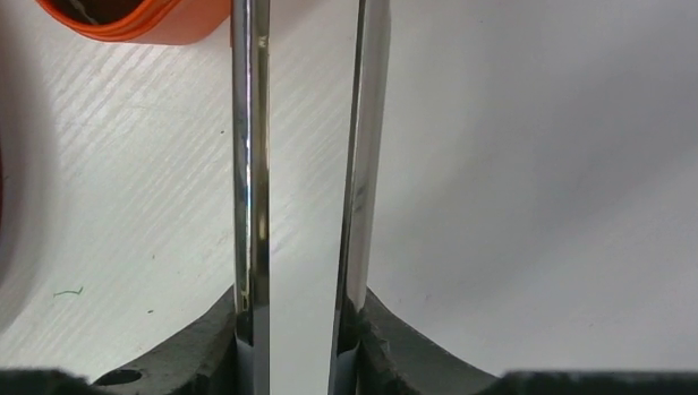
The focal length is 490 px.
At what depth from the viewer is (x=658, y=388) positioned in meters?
0.04

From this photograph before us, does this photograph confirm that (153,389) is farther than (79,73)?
No

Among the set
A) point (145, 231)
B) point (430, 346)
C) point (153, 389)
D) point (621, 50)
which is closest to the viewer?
point (153, 389)

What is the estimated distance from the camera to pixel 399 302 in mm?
210

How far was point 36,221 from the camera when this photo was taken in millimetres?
207

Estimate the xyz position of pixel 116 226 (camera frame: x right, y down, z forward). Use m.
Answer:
(-0.102, 0.013, 0.206)

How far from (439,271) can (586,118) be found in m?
0.08

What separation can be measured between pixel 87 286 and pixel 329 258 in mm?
114

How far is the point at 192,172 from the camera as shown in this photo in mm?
198

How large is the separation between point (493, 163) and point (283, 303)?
104 mm

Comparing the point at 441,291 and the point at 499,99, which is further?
the point at 441,291

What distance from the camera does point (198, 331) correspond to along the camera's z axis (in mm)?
94

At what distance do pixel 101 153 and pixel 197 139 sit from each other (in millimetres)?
43

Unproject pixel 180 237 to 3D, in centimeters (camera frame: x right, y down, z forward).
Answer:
(-7.3, 1.7, 20.6)

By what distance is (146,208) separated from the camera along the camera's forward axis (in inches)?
7.99

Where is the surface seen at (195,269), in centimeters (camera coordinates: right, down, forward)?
(-6.8, 3.2, 21.0)

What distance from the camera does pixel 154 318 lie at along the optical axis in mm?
218

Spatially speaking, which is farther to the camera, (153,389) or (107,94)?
(107,94)

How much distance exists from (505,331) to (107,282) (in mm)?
178

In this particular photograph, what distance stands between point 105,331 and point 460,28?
0.663 feet

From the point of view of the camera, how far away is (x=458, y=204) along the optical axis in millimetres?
197

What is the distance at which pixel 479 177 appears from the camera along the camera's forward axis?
0.19 meters

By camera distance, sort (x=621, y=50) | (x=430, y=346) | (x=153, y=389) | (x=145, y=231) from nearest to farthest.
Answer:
(x=153, y=389)
(x=430, y=346)
(x=621, y=50)
(x=145, y=231)
